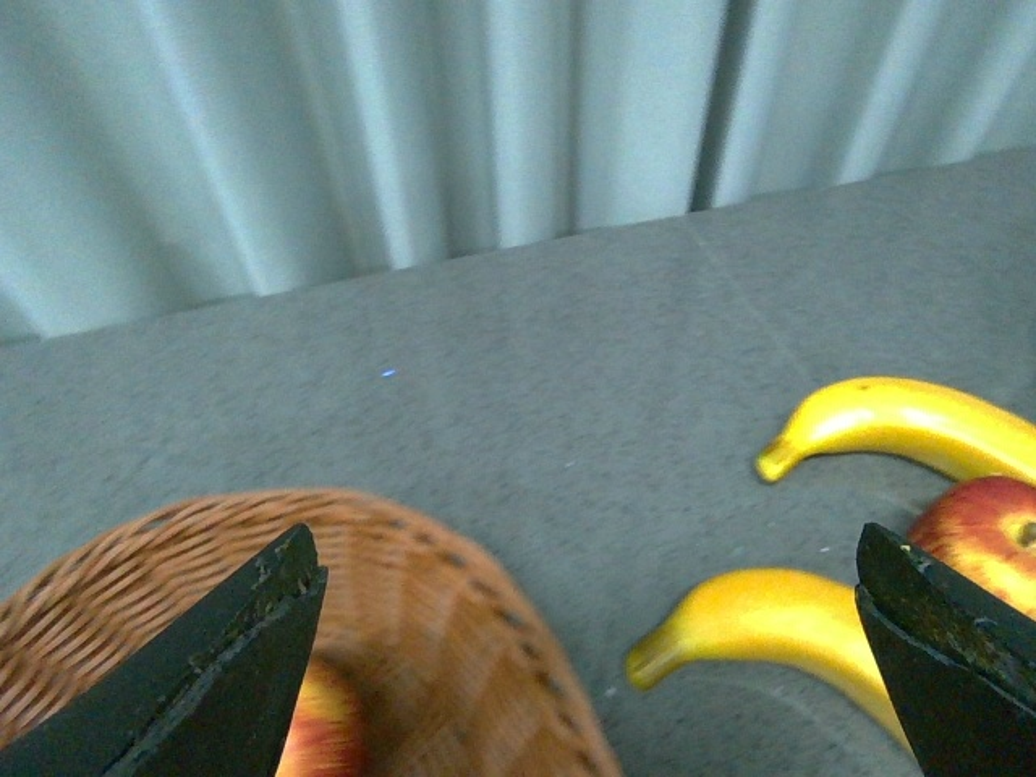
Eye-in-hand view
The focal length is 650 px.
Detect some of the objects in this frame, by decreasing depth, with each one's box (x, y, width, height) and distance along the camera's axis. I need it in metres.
1. blue-gray curtain: [0, 0, 1036, 342]; 0.409 m
2. yellow banana: [756, 376, 280, 108]; 0.320 m
3. yellow banana: [626, 568, 285, 183]; 0.259 m
4. red apple: [908, 476, 128, 142]; 0.254 m
5. brown wicker basket: [0, 490, 620, 285]; 0.247 m
6. red apple: [275, 656, 89, 121]; 0.215 m

